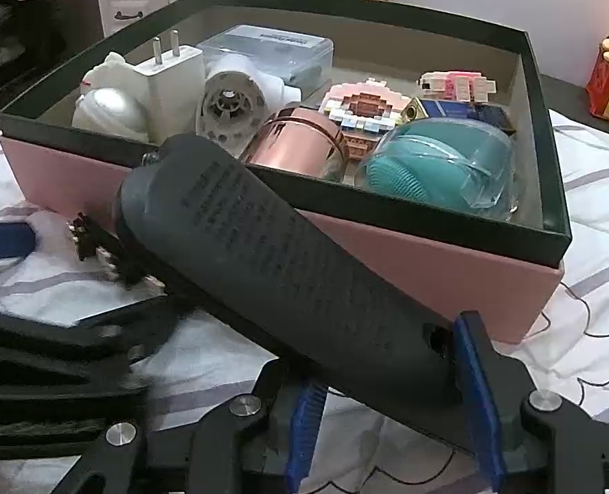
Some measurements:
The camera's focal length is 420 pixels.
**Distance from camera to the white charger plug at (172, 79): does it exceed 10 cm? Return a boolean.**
True

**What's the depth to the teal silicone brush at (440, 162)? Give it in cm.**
The teal silicone brush at (440, 162) sits about 15.8 cm away.

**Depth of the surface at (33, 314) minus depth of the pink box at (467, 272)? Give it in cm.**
Roughly 3.5 cm.

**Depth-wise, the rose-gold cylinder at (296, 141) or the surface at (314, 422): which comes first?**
It looks like the surface at (314, 422) is nearer.

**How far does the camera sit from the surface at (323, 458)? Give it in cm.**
Estimated at 12.7 cm.

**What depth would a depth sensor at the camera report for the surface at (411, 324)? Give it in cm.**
Somewhere near 10.3 cm.

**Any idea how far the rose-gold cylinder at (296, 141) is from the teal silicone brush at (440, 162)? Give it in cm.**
About 6.0 cm.

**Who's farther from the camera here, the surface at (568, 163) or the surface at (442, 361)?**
The surface at (568, 163), by depth.

